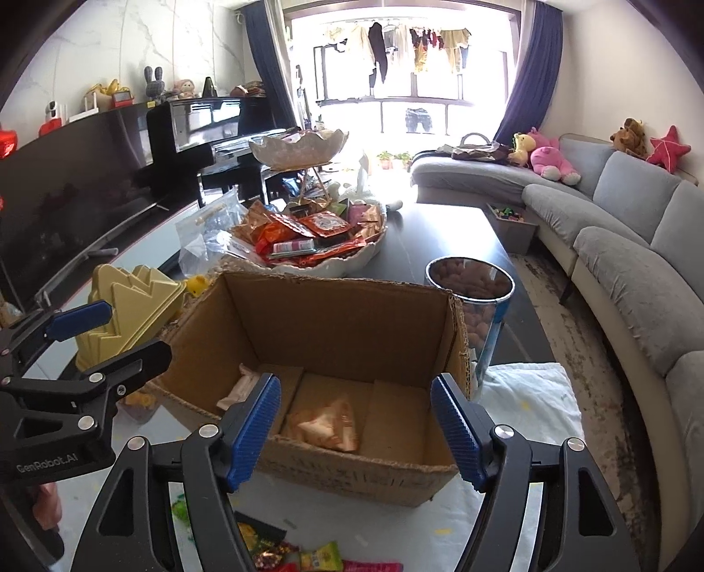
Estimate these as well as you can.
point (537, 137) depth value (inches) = 63.8
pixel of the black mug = black mug not visible
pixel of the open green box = not in the image
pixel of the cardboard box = (335, 321)
